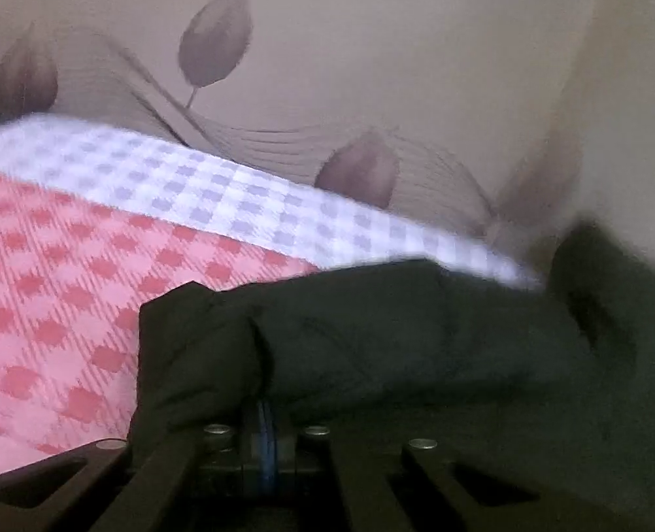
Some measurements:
Checking: how far is the spot at (x=593, y=146) from my camera right now?
Looks like 29.3 cm.
Let me know whether the spot at (x=96, y=178) is farther from the camera than 19 cm. Reply YES or NO.
YES.
Now find how far the spot at (x=189, y=135) is from the spot at (x=197, y=272).
Estimated: 17.0 cm.
At what distance from the camera does the spot at (x=409, y=128) appear?
Roughly 33.4 cm from the viewpoint.
What is the depth separation between the spot at (x=197, y=272) and the spot at (x=323, y=205), the farther of the two?
About 10.6 cm.
Depth of the spot at (x=189, y=135) from the viewer?
Somewhere near 35.8 cm.
